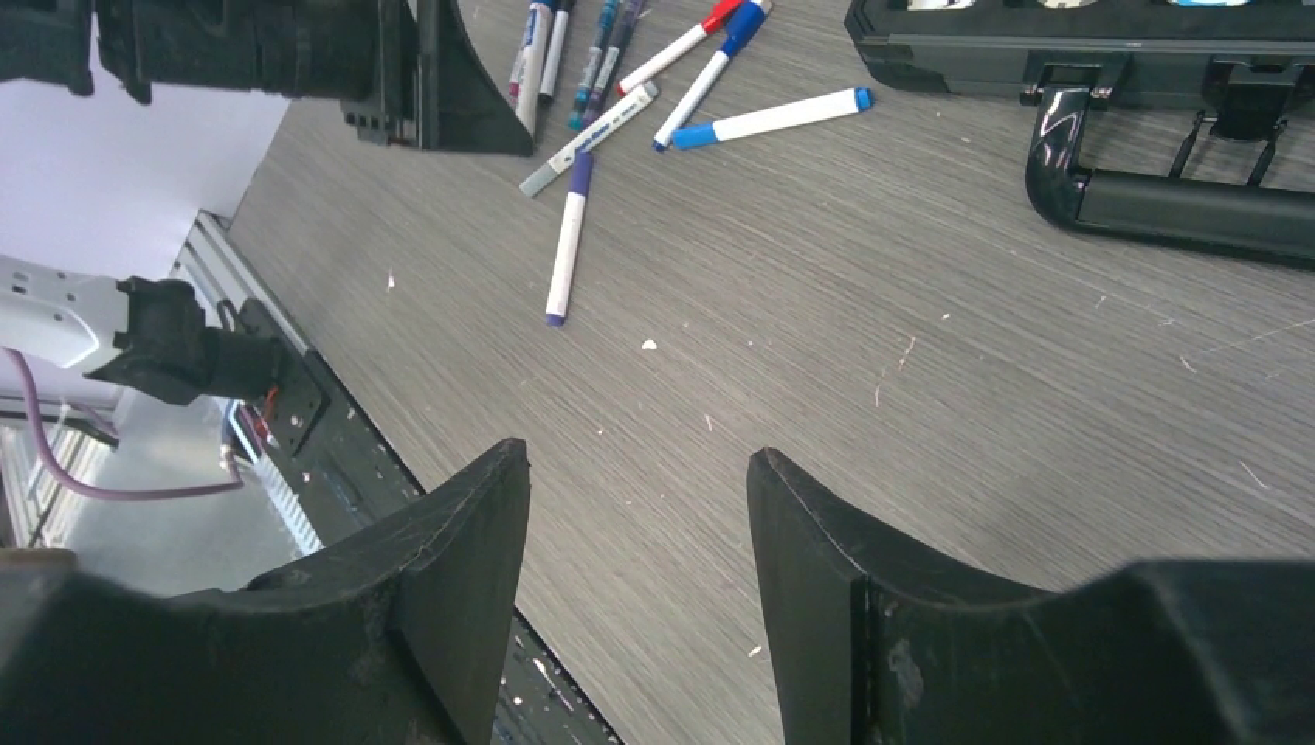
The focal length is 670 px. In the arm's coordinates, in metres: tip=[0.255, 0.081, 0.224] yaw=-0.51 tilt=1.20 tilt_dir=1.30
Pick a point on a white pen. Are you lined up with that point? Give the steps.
White pen: at (617, 115)
Spot straight below the gripper: (869, 513)
Error right in the picture ≈ -0.141 m
Error up in the picture ≈ 0.268 m
Picture right, in the arm's axes = (cos(yaw), sin(yaw)) = (cos(-0.51), sin(-0.51)) = (0.873, -0.488)
Picture up, in the arm's axes = (-sin(yaw), cos(yaw)) = (0.488, 0.873)
Move = error right × picture right + error up × picture up = -0.141 × (0.873, -0.488) + 0.268 × (0.488, 0.873) = (0.008, 0.303) m
Target = tip + move = (0.255, 0.081) + (0.008, 0.303) = (0.263, 0.384) m
Distance to move = √(0.008² + 0.303²) = 0.303 m
Lined up (within 0.02 m)? 0.303 ≥ 0.02, so no
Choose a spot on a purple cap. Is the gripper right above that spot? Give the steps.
Purple cap: at (582, 171)
Spot straight below the gripper: (869, 513)
Error right in the picture ≈ -0.173 m
Error up in the picture ≈ 0.238 m
Picture right, in the arm's axes = (cos(yaw), sin(yaw)) = (cos(-0.51), sin(-0.51)) = (0.873, -0.488)
Picture up, in the arm's axes = (-sin(yaw), cos(yaw)) = (0.488, 0.873)
Move = error right × picture right + error up × picture up = -0.173 × (0.873, -0.488) + 0.238 × (0.488, 0.873) = (-0.035, 0.292) m
Target = tip + move = (0.255, 0.081) + (-0.035, 0.292) = (0.220, 0.373) m
Distance to move = √((-0.035)² + 0.292²) = 0.294 m
Lined up (within 0.02 m)? 0.294 ≥ 0.02, so no
